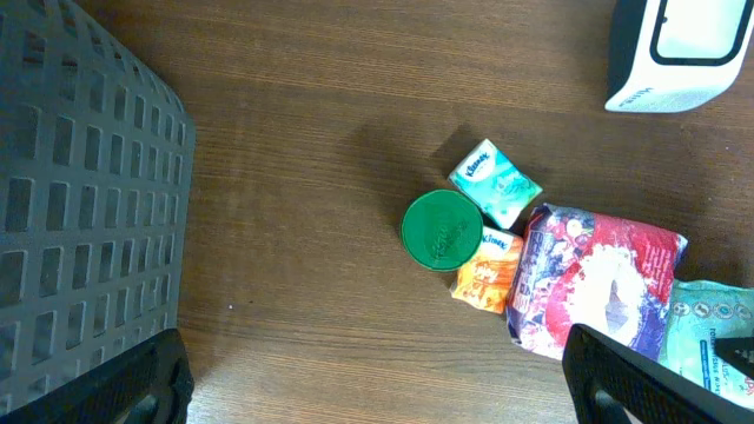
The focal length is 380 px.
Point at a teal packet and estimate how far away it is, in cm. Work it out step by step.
Position in the image: (485, 177)
Edge pixels: (466, 158), (523, 210)
Span in pixels = √((523 − 466)² + (210 − 158)²) = 77 px
True span ≈ 7.2 cm
Distance = focal length × true span / span in pixels = 380 × 7.2 / 77 = 35.5 cm
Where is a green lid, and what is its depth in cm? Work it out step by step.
Position in the image: (441, 229)
Edge pixels: (402, 230), (482, 230)
Span in pixels = 482 − 402 = 80 px
True span ≈ 6.5 cm
Distance = focal length × true span / span in pixels = 380 × 6.5 / 80 = 30.9 cm
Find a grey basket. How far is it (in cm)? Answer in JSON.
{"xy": [98, 131], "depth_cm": 24.8}
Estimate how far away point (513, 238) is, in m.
0.36
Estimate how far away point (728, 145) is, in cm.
38.3
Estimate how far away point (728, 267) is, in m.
0.38
